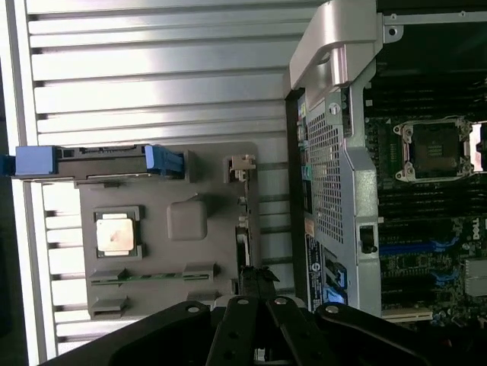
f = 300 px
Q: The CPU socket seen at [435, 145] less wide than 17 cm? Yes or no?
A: yes
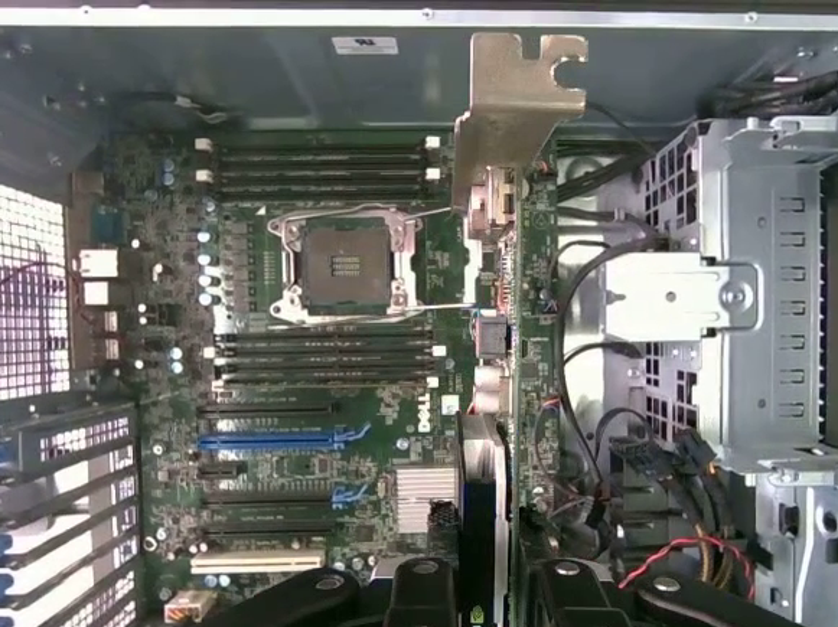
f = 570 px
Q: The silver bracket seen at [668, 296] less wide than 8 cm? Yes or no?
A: yes
